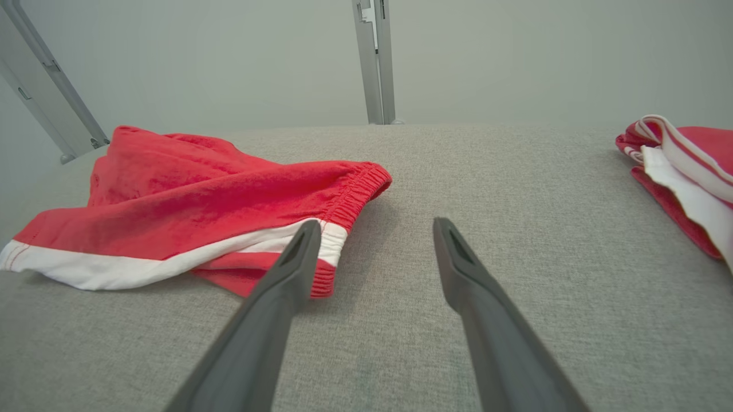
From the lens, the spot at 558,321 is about 15.8 centimeters away.
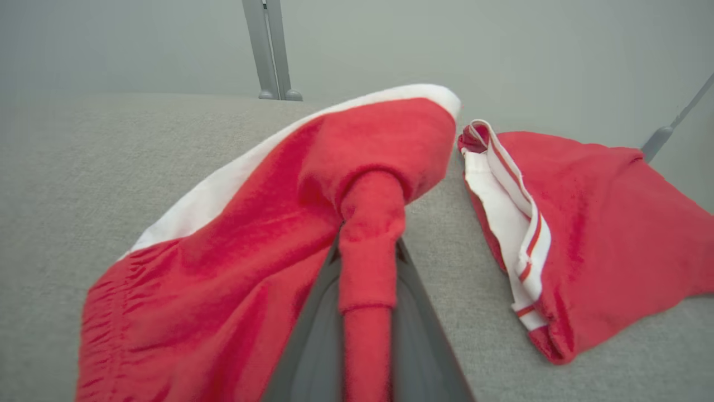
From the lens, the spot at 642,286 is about 16.7 centimeters away.
